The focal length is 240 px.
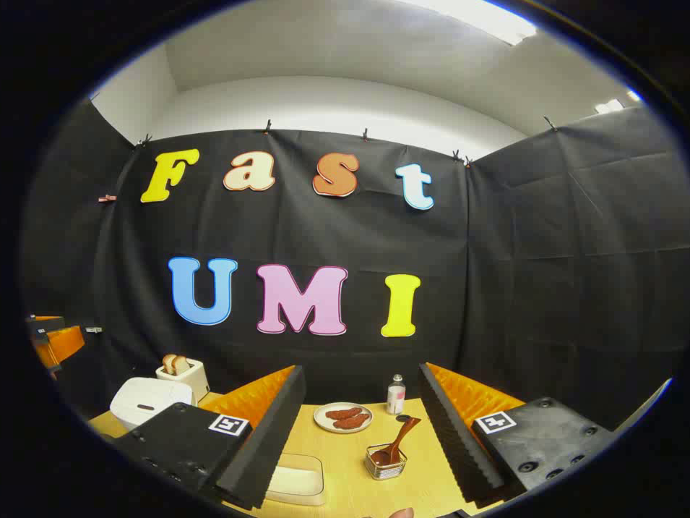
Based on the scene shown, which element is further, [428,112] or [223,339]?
[428,112]

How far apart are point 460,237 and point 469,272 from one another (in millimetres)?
204

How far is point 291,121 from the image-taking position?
1.107m

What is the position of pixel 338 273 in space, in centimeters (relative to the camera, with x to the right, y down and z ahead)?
(-2.6, 6.3, 91.4)

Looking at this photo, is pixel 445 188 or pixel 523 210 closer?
pixel 523 210

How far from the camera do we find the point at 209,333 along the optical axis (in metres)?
0.822

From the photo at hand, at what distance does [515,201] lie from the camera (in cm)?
79.2

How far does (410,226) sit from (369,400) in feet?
3.014

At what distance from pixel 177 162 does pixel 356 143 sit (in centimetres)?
93.7

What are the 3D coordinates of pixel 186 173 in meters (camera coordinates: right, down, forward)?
(-0.772, -0.465, 0.848)

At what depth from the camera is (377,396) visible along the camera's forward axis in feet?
2.783

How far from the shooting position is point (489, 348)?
30.82 inches

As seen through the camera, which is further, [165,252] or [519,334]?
[165,252]

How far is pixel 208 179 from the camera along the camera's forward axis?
88.9 cm

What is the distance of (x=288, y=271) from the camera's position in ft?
2.917

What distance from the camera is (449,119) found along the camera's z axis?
4.668 feet

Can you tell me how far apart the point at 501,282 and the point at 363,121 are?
4.372 feet

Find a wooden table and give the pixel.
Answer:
(349, 461)
